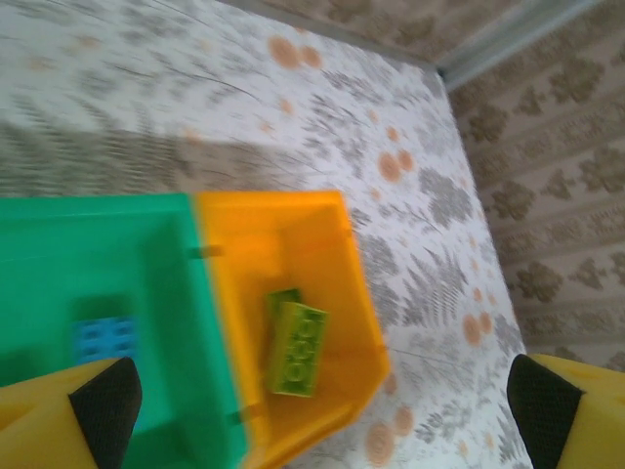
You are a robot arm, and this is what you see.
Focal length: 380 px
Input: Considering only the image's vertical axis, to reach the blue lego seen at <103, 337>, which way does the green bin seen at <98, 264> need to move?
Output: down
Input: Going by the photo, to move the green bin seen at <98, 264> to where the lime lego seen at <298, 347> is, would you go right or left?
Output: right
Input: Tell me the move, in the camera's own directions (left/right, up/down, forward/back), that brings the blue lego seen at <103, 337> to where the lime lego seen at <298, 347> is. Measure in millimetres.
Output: right 109 millimetres / down 24 millimetres / forward 65 millimetres
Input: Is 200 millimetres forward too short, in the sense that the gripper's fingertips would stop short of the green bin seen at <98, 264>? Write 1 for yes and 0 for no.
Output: 0
